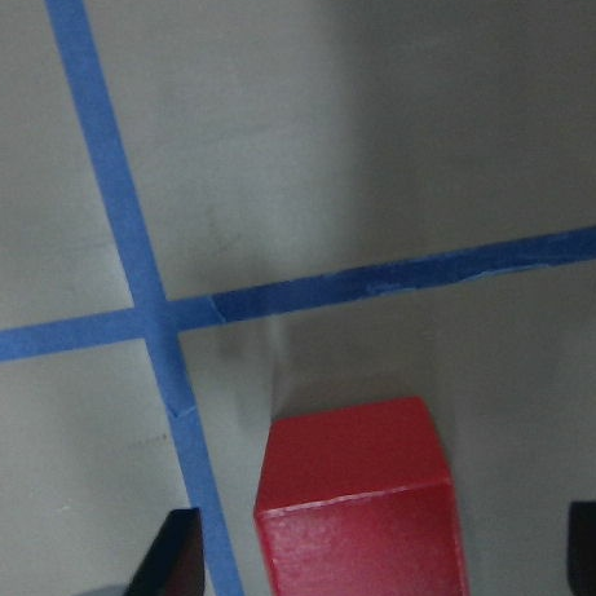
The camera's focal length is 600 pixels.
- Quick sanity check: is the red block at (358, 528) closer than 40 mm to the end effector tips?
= Yep.
